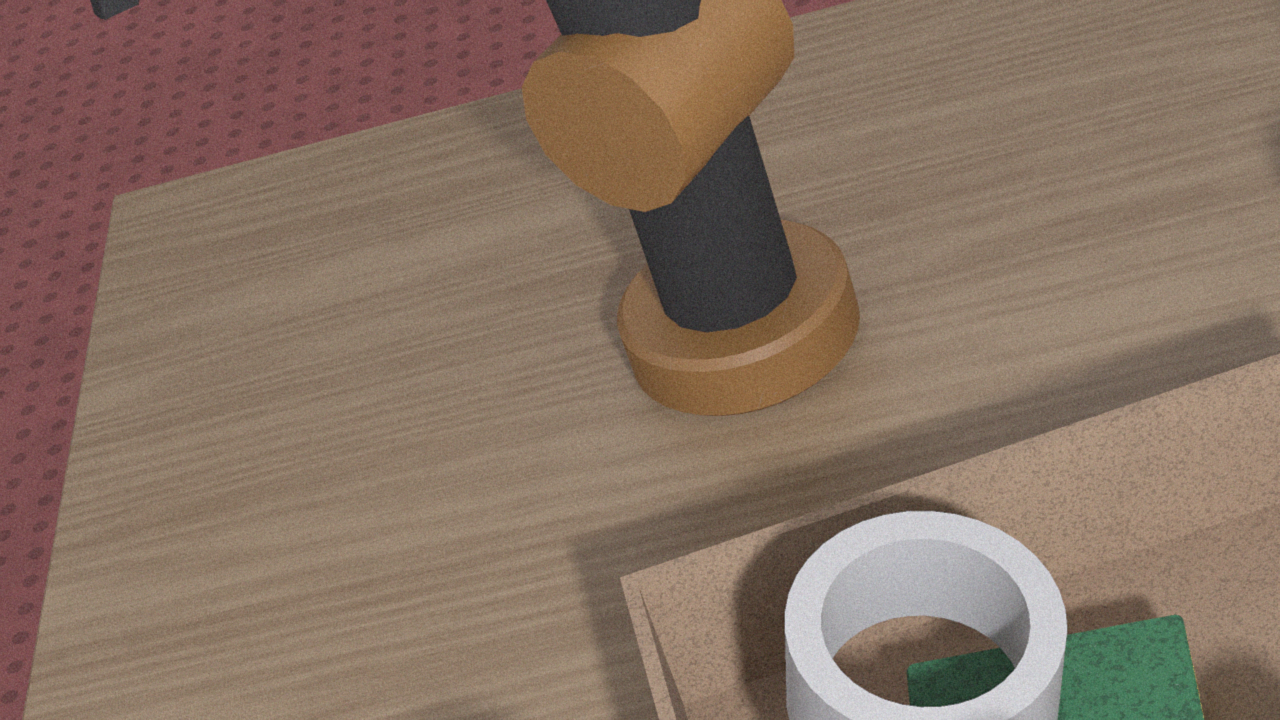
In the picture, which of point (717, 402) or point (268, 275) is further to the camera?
point (268, 275)

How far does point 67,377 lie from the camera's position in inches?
116.40

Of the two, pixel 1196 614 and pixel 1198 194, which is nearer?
pixel 1196 614

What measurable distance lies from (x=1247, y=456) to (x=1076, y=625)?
0.098 meters

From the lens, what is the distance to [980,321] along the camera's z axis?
1310 mm

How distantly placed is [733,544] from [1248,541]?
21.3 cm

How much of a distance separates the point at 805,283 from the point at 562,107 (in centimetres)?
15.8

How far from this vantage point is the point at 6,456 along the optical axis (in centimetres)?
287.6

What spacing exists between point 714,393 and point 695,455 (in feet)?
0.099

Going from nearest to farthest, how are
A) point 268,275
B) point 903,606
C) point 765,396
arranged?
1. point 903,606
2. point 765,396
3. point 268,275

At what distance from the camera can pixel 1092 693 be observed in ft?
3.449

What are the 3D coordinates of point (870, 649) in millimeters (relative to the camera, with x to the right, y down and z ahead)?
(95, 120, 1158)

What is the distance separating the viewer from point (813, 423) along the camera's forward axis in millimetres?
1287

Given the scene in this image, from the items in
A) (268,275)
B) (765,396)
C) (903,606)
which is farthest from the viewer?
(268,275)

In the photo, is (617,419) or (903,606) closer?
(903,606)

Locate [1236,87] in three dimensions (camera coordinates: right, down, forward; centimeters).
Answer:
(29.8, -13.6, 139.7)

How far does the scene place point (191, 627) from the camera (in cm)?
129.6

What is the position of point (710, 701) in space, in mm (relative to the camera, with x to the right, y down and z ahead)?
(29, 142, 1160)

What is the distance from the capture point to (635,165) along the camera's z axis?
122.6cm

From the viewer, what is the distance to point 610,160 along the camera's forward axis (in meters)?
1.234

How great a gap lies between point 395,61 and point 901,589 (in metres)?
2.286

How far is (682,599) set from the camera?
3.706ft

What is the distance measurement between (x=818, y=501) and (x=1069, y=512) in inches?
5.56
